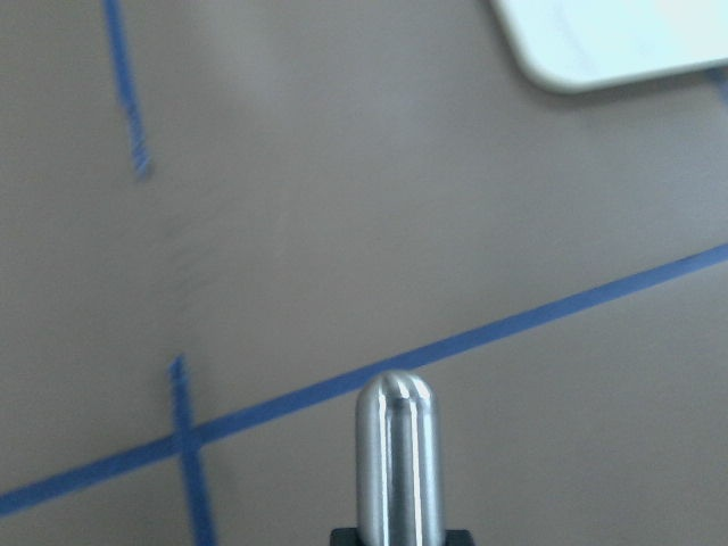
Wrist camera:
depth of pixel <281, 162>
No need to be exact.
32 centimeters
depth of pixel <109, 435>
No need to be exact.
25 centimeters
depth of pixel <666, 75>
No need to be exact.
38 centimeters
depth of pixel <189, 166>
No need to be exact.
31 centimeters
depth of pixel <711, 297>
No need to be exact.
32 centimeters
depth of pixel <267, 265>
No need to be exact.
29 centimeters
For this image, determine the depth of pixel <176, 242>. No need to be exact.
29 centimeters
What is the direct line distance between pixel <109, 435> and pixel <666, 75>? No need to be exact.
42 centimeters
